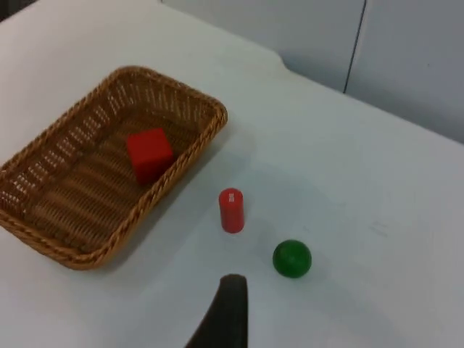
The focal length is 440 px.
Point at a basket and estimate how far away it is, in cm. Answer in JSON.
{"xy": [73, 199], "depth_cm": 59.9}
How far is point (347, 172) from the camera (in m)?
0.623
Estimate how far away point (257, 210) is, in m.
0.587
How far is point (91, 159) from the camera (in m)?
0.641
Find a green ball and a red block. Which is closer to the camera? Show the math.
Green ball: pixel (292, 259), depth ≈ 50.1 cm
Red block: pixel (148, 148), depth ≈ 57.4 cm
Compare the depths: 50.1 < 57.4
Answer: green ball
